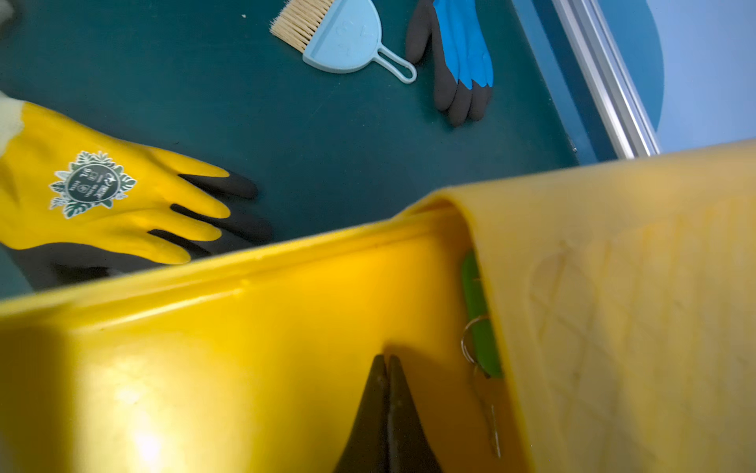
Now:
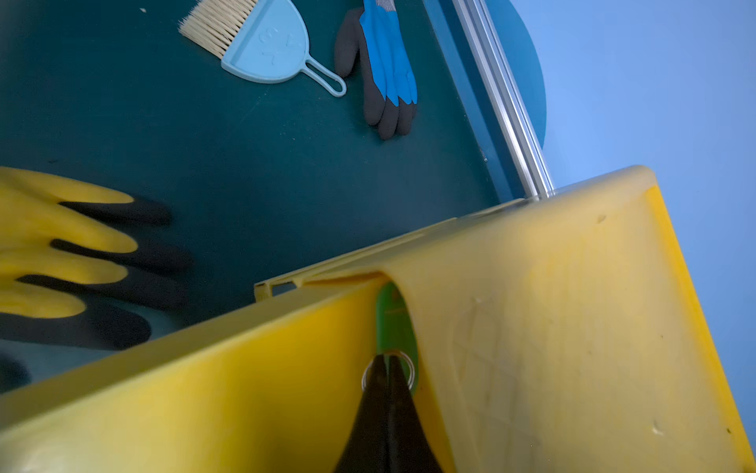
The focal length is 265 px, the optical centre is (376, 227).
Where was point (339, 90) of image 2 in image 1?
[409, 77]
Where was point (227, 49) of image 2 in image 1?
[308, 43]
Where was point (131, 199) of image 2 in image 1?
[227, 174]
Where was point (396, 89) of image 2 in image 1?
[470, 71]
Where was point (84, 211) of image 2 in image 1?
[195, 183]
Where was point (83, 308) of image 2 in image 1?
[189, 258]
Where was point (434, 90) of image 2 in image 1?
[513, 72]
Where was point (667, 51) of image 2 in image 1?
out of view
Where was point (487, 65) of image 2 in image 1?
[581, 37]
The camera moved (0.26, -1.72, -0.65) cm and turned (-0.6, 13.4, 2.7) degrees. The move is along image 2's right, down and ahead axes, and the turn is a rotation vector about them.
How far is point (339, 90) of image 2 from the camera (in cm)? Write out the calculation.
In image 1: (409, 77)
Lens distortion: small, but non-square pixels can throw off triangulation
Estimated depth ≈ 33.7 cm
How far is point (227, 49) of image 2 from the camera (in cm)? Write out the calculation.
In image 1: (308, 43)
Lens distortion: small, but non-square pixels can throw off triangulation
Estimated depth ≈ 27.0 cm
